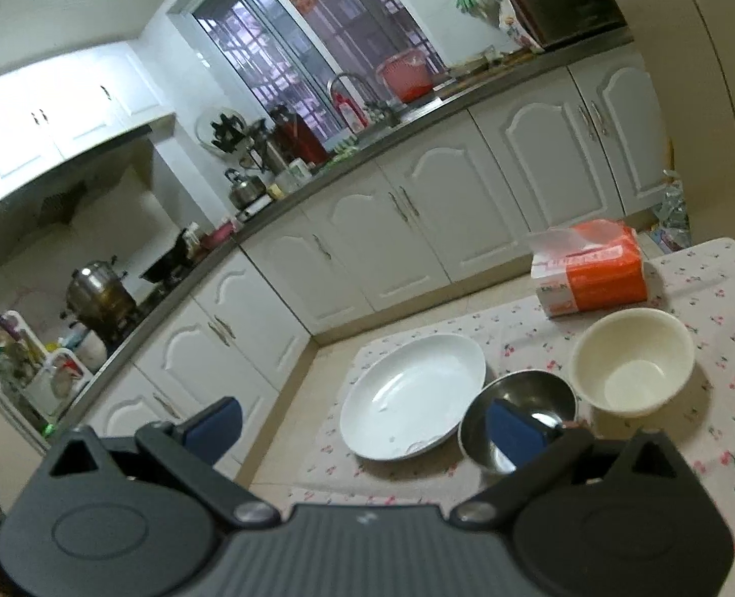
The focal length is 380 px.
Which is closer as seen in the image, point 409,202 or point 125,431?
point 125,431

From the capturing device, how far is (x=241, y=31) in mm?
1606

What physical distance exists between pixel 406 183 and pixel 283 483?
3.834 ft

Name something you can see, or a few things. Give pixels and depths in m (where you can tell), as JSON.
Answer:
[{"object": "cherry-print tablecloth", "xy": [723, 414]}, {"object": "cherry-print cloth", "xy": [713, 363]}, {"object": "shallow white oval plate", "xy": [412, 396], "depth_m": 0.416}, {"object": "cream bowl", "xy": [632, 358], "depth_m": 0.270}, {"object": "orange tissue pack", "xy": [592, 274], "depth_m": 0.327}, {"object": "small steel bowl", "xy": [521, 398]}]

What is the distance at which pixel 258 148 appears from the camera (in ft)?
5.646

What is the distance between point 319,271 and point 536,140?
102.6 centimetres

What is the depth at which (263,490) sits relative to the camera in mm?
1266

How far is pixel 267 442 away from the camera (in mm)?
1447

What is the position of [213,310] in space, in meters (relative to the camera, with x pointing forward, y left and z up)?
(1.434, 0.616, -0.043)

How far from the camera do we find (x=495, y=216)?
50.92 inches

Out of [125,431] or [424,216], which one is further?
[424,216]

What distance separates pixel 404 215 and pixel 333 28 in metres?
1.066

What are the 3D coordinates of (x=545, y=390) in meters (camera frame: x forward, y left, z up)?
(0.284, -0.147, -0.075)

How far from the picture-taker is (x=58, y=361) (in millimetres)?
828

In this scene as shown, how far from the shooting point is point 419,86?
146.0cm

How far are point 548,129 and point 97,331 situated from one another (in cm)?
175.2

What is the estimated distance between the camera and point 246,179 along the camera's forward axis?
5.756 feet

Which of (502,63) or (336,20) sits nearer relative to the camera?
(502,63)
